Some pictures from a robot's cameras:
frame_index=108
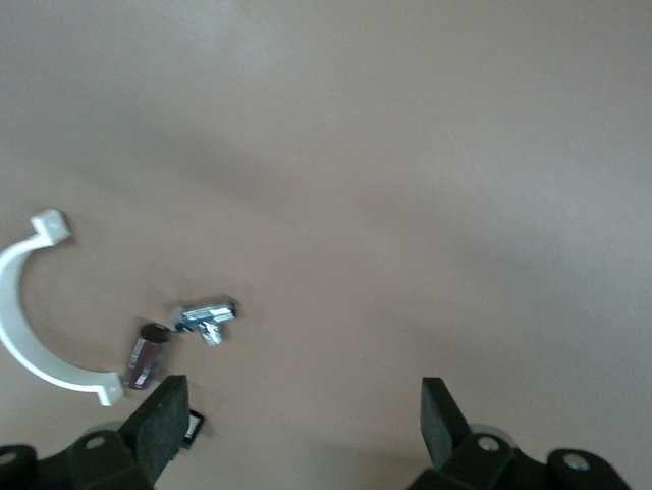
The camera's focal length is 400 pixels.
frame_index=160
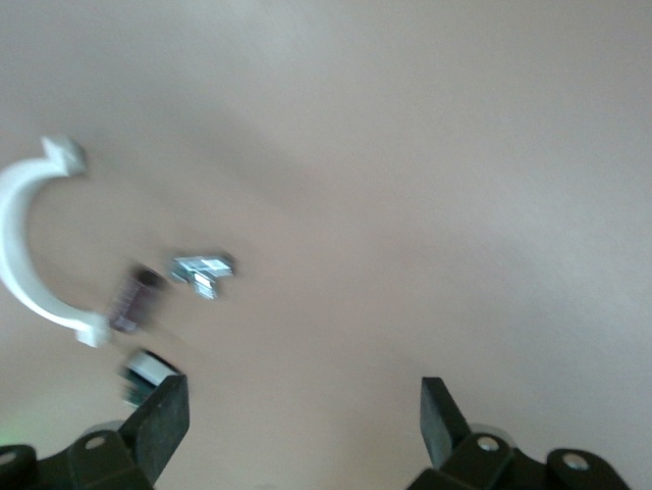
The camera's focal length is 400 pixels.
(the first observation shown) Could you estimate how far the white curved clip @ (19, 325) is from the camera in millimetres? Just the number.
398
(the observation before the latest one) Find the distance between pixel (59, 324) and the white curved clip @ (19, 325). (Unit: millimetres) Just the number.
38
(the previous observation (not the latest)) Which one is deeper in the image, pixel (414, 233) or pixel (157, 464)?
pixel (414, 233)
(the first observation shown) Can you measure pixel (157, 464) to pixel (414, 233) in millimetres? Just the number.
270
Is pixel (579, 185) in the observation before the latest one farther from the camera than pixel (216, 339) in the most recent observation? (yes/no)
no
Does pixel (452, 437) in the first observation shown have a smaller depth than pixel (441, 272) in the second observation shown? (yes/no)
yes
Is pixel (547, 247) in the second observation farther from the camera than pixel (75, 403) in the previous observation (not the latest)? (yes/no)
no
